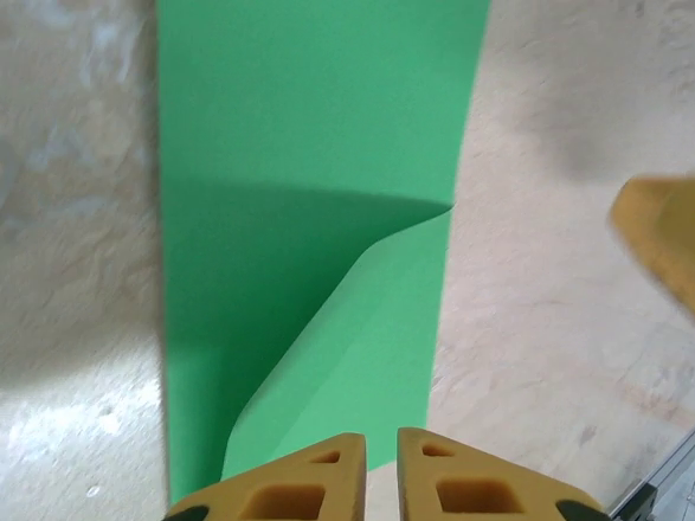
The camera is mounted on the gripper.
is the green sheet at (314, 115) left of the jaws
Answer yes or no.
yes

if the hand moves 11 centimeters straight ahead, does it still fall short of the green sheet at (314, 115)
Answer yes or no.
no

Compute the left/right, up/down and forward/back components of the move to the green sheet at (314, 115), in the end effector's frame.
left: 1.7 centimeters / up: 5.8 centimeters / forward: 5.7 centimeters

